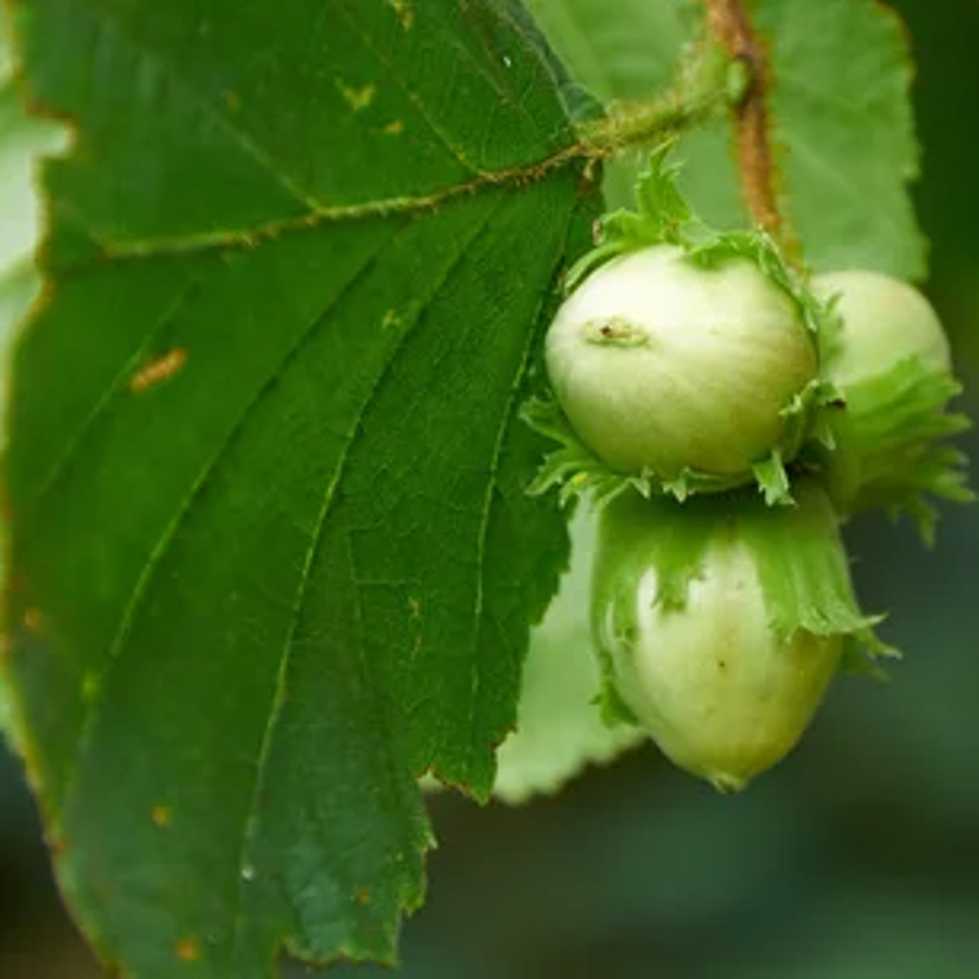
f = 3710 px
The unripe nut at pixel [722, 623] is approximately two centimetres in width.
